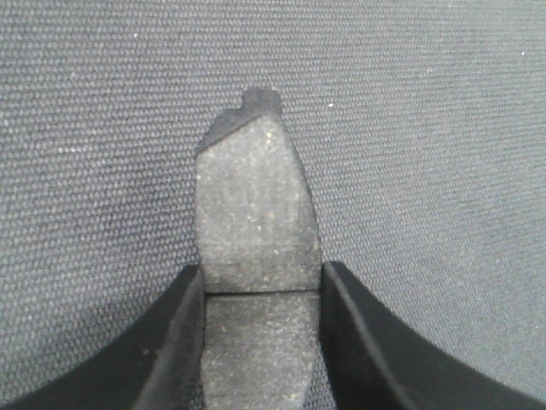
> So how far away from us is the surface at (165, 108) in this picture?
14.7 cm
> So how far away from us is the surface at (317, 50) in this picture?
17.1 cm
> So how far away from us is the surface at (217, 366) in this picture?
11.1 cm
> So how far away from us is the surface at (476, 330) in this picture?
19.0 cm
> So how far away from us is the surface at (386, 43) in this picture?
18.4 cm
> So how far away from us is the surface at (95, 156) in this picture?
13.8 cm
